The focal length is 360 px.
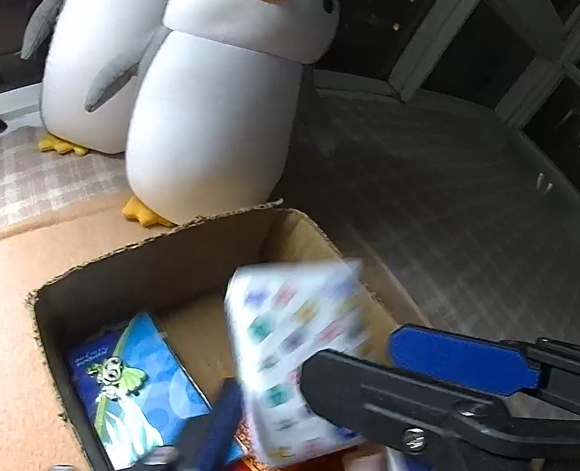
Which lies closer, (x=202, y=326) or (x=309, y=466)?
(x=309, y=466)

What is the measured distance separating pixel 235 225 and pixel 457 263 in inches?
11.37

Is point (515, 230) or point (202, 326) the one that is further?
point (515, 230)

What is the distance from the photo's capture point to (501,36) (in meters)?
0.77

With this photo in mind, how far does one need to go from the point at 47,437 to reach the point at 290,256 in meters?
0.20

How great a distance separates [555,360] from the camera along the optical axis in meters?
0.10

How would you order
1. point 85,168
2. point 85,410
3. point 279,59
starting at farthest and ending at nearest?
point 85,168, point 279,59, point 85,410

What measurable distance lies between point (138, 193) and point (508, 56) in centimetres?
115.0

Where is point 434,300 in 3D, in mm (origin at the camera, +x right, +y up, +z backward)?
(143, -61, -327)

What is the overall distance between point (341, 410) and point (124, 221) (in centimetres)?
24.0

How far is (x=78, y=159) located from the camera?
0.961 ft

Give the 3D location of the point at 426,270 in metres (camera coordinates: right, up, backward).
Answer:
(0.144, -0.034, -0.354)

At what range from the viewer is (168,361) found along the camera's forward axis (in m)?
0.17

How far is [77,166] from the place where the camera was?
0.939 ft

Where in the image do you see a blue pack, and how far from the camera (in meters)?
(136,385), 0.154 meters

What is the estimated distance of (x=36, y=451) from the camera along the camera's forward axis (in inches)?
5.26

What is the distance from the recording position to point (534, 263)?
0.49 m

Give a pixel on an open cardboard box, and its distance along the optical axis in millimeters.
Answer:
(96, 270), 160 millimeters

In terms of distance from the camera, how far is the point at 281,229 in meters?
0.24
